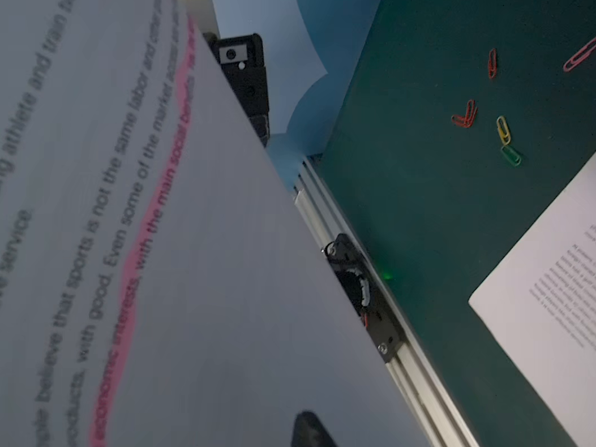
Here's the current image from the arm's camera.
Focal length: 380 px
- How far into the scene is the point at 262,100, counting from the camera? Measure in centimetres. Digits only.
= 21.9
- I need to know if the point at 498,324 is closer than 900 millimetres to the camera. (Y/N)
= Y
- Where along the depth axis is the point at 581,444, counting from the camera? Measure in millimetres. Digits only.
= 359
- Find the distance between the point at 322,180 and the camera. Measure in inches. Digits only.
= 30.5
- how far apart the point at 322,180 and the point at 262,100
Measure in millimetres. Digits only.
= 560
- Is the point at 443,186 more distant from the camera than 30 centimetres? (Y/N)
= Y
